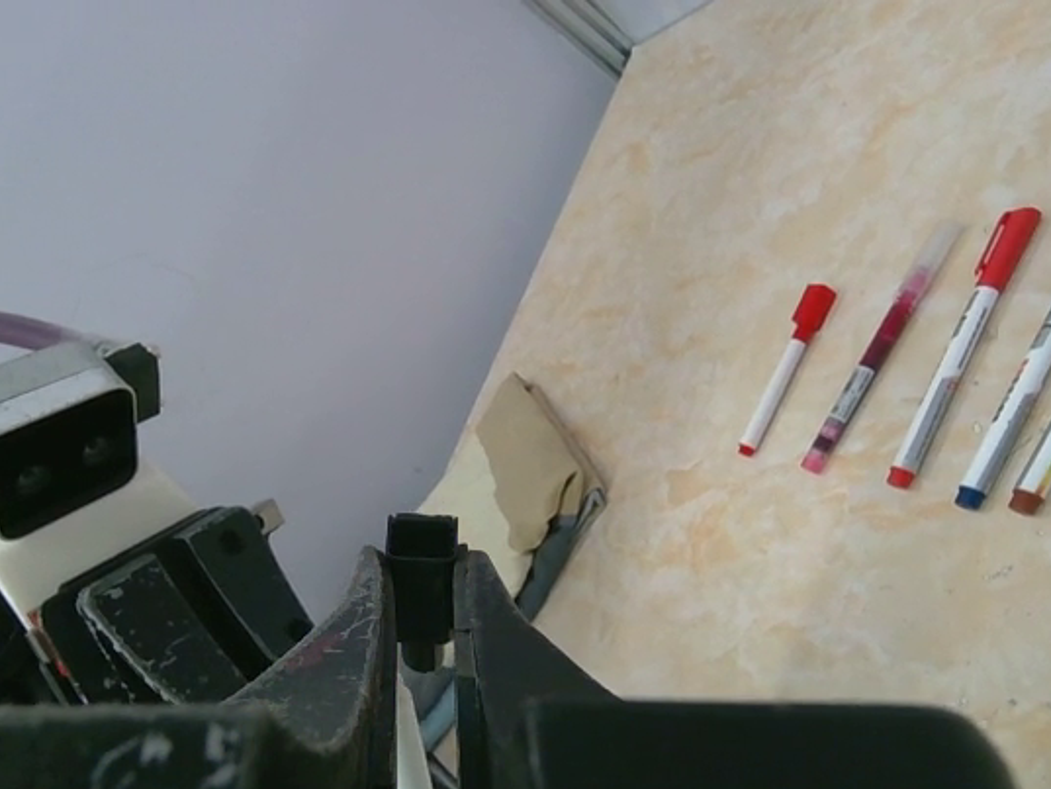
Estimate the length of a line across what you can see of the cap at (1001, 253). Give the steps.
Actual span ≈ 3.9 cm
Edge pixels: (986, 285), (1025, 208)
Span in the image = sqrt((1025 - 986)^2 + (285 - 208)^2) = 86 px
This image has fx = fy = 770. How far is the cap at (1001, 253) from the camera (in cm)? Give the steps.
Depth = focal length * actual span / span in the image = 770 * 3.9 / 86 = 34.9 cm
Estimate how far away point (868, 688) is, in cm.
32.6
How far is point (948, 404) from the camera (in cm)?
34.6
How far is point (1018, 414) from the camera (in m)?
0.312
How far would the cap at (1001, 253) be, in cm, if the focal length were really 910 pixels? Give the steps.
Depth = focal length * actual span / span in the image = 910 * 3.9 / 86 = 41.3 cm
